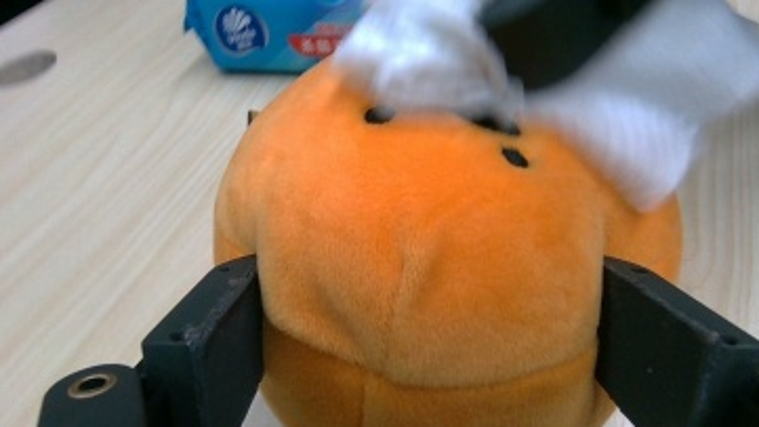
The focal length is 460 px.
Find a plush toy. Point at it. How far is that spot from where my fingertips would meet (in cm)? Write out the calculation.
Where the fingertips would meet: at (423, 283), depth ≈ 11.4 cm
Plush toy: at (429, 217), depth ≈ 7.3 cm
Ahead = object depth - fingertip depth = 7.3 - 11.4 = -4.1 cm
Right of the fingertips ≈ -0.2 cm
Down from the fingertips ≈ -1.3 cm
Distance = √(ahead² + right² + down²) = √((-4.1)² + (-0.2)² + (-1.3)²) = 4.3 cm
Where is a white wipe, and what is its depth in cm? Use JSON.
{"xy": [684, 68], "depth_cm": 8.9}
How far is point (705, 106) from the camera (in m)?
0.090
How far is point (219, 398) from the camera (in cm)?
6.9
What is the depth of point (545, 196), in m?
0.076
